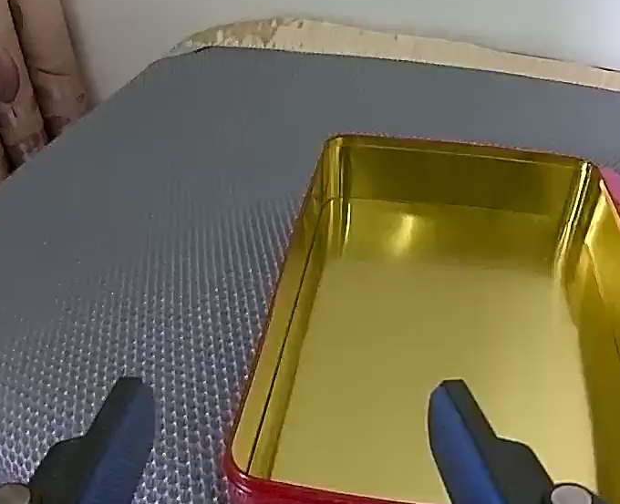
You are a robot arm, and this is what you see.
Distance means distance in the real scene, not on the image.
The Euclidean distance from the spot at column 336, row 10 to the spot at column 377, row 147 measures 36.6 centimeters.
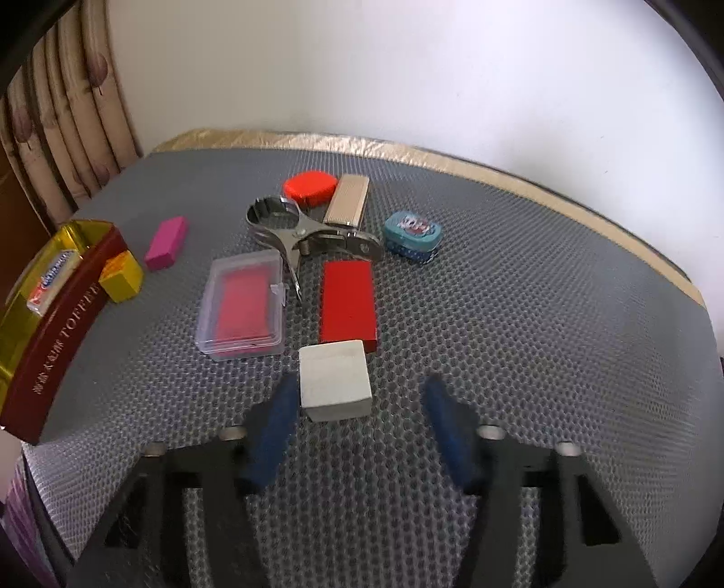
The Euclidean distance from the spot at column 538, row 294 to the spot at column 595, row 242 measures 14.4 centimeters.
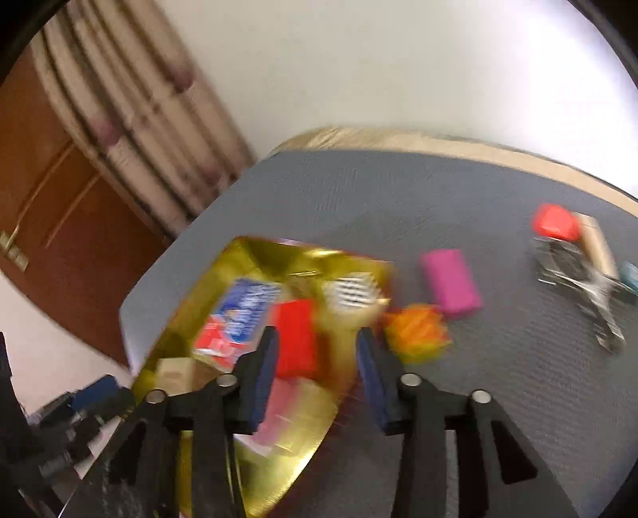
The Euclidean distance from the spot at column 410, row 71 to the spot at column 259, row 149 measures 54.7 centimeters.
